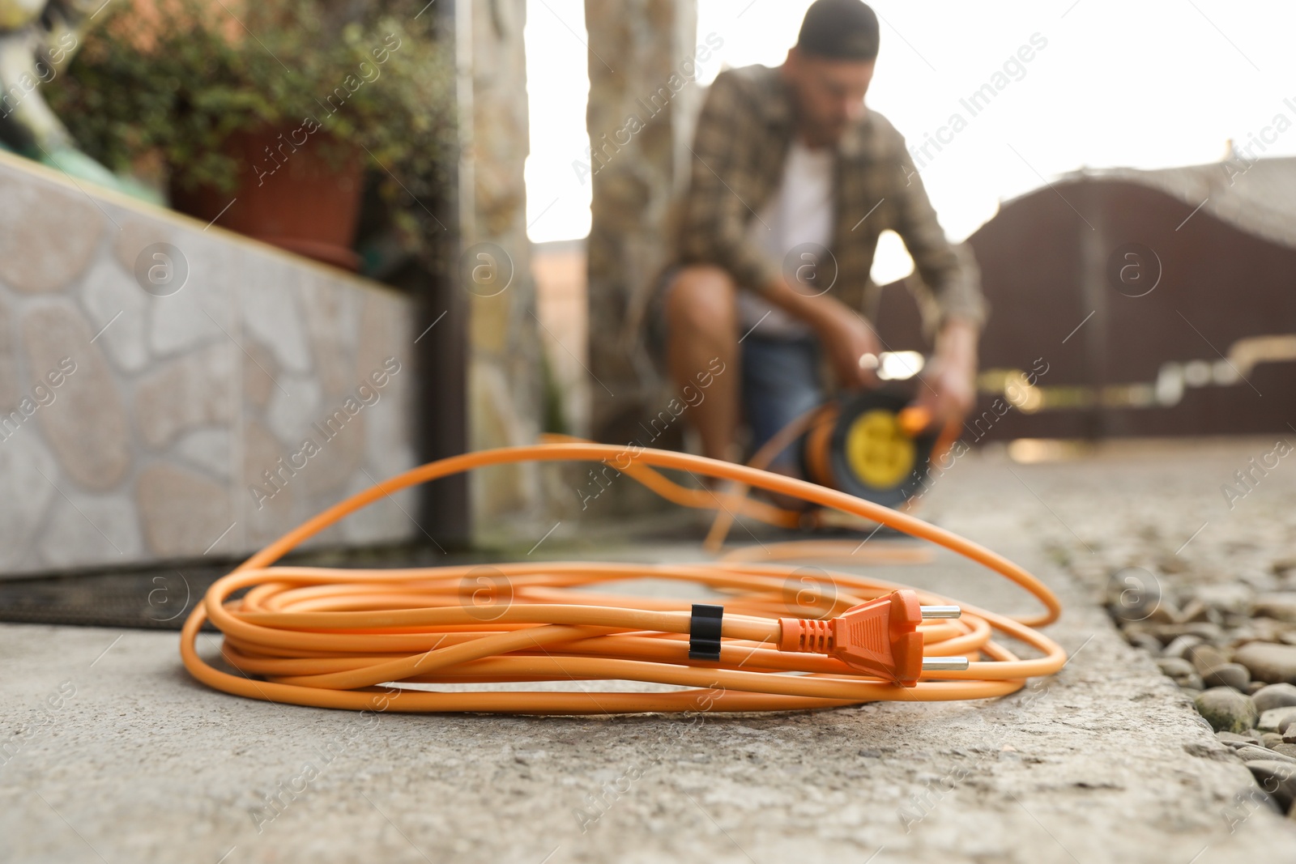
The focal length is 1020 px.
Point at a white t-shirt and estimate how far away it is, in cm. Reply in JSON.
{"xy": [790, 231], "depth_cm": 200.2}
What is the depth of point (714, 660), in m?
0.763
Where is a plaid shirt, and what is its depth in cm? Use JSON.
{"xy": [859, 201], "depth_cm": 197.8}
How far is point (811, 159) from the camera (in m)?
1.996
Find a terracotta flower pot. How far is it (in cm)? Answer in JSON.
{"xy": [287, 193], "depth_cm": 157.2}
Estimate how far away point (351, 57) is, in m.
1.569
